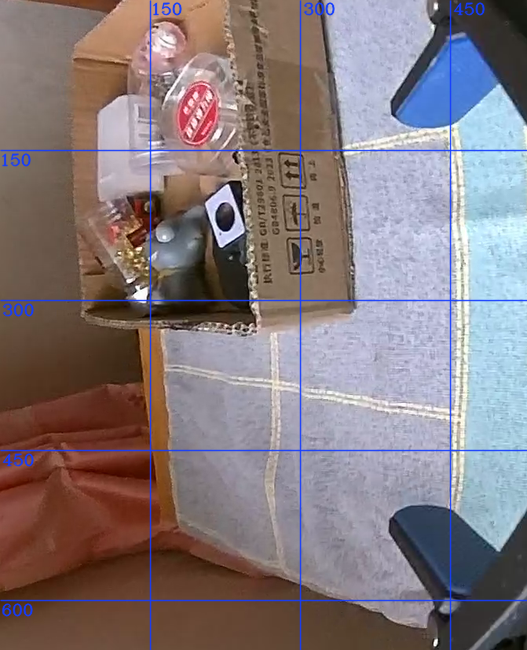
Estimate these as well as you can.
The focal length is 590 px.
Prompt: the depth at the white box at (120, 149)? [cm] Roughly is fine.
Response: 46 centimetres.

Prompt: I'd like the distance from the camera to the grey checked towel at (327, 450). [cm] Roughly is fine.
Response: 38 centimetres.

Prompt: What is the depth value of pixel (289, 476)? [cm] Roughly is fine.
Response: 41 centimetres.

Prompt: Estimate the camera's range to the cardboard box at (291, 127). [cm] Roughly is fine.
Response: 32 centimetres.

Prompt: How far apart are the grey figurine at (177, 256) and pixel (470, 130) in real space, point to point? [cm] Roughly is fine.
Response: 22 centimetres.

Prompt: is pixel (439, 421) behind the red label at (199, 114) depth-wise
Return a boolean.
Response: False

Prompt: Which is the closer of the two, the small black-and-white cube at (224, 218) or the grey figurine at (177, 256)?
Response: The small black-and-white cube.

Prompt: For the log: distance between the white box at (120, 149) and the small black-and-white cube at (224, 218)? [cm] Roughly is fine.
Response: 16 centimetres.

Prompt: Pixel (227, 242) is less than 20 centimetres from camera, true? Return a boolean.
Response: False

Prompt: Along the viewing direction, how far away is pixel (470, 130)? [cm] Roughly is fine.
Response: 28 centimetres.

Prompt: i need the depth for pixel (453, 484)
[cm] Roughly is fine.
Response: 31 centimetres.

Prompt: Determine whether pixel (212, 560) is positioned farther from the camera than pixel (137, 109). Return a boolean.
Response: True

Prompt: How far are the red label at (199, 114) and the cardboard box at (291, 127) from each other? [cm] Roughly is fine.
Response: 8 centimetres.

